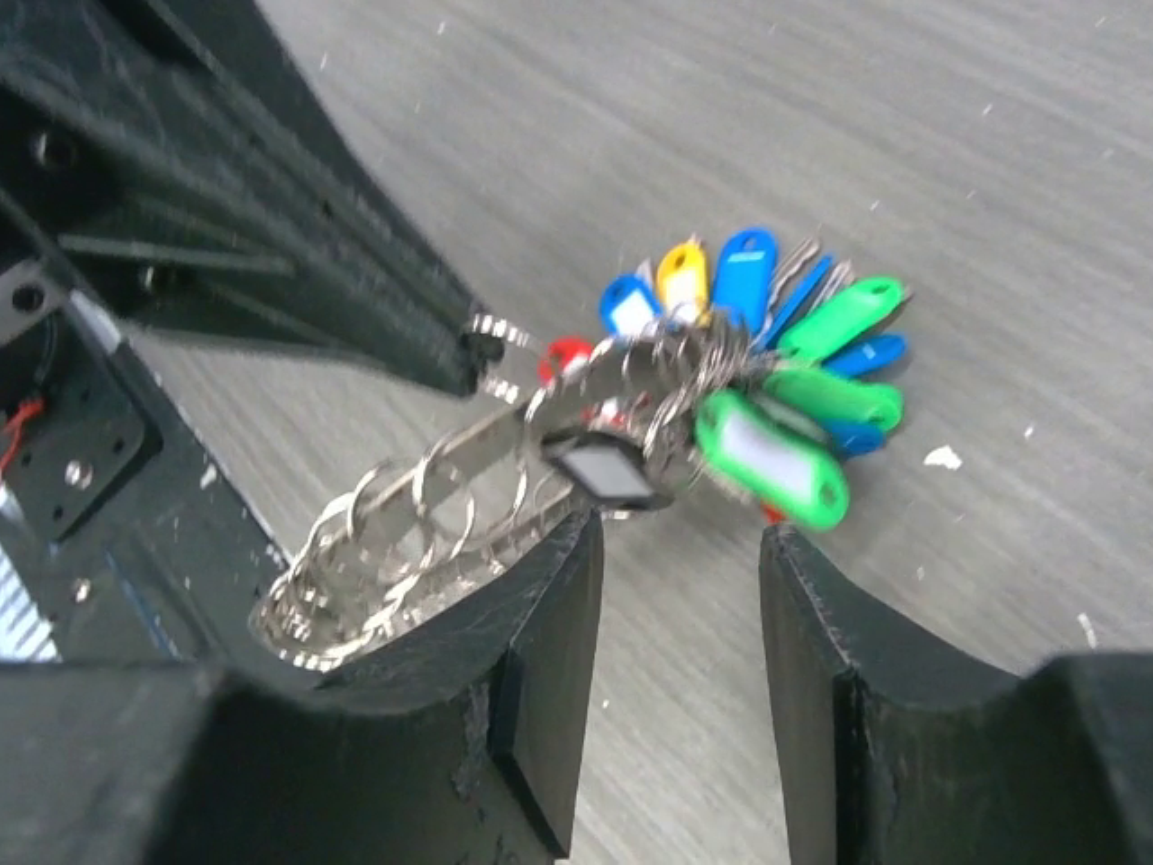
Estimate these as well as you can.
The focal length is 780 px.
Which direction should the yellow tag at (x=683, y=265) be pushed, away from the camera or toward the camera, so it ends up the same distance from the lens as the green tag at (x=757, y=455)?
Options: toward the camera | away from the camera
toward the camera
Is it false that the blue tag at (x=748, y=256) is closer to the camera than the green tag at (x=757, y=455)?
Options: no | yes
yes
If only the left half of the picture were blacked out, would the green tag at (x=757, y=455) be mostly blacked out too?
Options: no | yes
no
